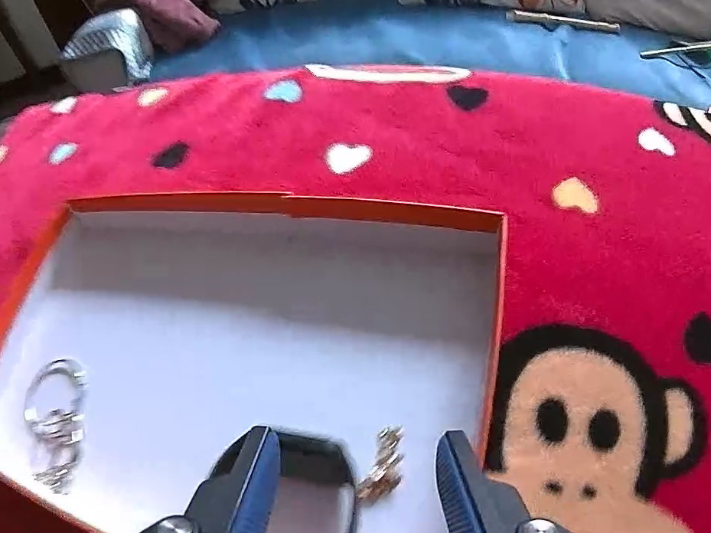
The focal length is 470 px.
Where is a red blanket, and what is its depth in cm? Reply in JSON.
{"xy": [694, 380], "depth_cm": 19.1}
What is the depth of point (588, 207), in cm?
25.4
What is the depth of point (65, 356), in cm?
25.4
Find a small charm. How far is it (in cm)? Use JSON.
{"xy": [383, 476], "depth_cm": 19.3}
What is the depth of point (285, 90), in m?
0.357
